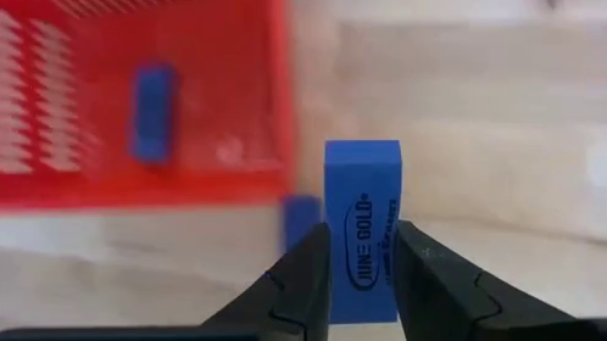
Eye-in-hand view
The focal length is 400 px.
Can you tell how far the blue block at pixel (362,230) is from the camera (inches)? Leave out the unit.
4.1

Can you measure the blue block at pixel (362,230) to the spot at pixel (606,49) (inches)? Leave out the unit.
5.7

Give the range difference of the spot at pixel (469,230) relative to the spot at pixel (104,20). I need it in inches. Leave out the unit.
-1.7

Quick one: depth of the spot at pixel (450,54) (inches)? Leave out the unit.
7.0

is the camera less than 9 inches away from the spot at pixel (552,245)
Yes.

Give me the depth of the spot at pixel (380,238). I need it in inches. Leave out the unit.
4.1

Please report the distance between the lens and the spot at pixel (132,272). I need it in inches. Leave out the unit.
8.9

